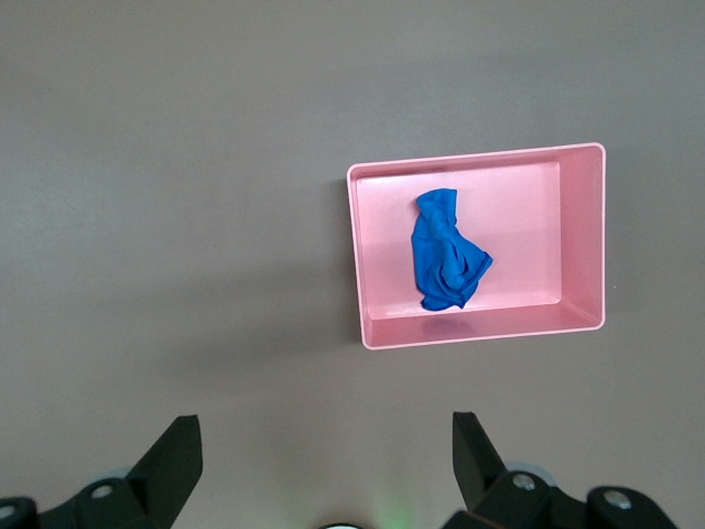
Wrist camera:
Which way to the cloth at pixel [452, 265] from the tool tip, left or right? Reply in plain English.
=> Right, as far as I can tell.
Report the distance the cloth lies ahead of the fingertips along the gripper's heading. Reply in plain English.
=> Roughly 41.6 cm ahead of the tips.
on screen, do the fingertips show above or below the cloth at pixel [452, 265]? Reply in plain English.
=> In the image, the fingertips are below the cloth at pixel [452, 265].
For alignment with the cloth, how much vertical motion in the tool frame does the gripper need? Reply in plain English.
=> Go 1.3 cm up.
